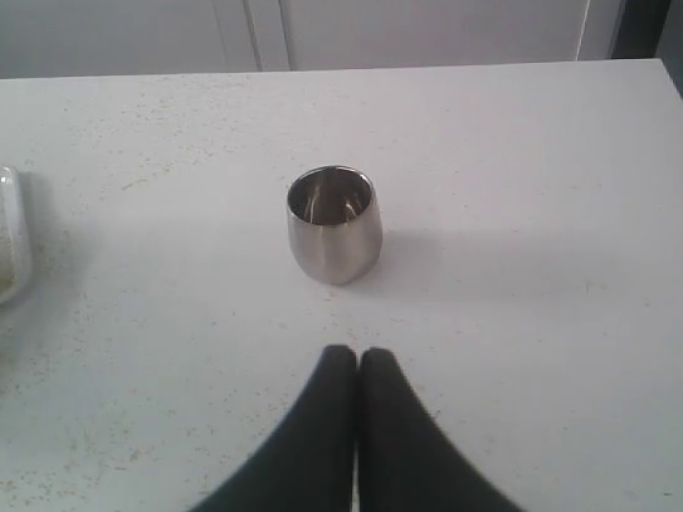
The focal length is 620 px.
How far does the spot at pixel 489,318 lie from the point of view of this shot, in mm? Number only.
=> 467
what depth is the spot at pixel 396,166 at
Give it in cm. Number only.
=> 59.4
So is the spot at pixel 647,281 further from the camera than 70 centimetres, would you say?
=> No.
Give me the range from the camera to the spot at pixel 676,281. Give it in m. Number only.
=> 0.472
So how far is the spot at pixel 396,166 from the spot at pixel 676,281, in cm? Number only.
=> 25.8
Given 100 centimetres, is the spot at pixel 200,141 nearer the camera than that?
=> Yes.
